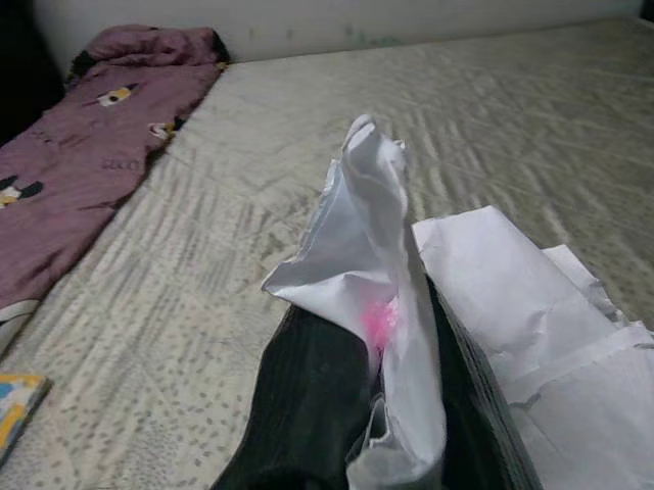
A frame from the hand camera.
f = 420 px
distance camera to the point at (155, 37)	117 cm
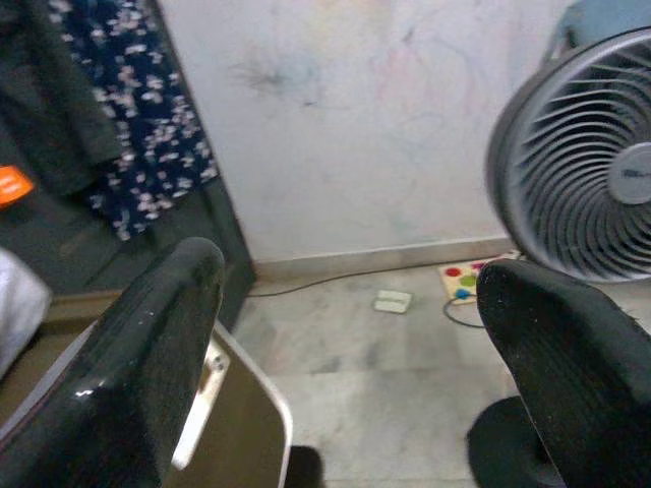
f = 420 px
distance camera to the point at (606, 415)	6 cm
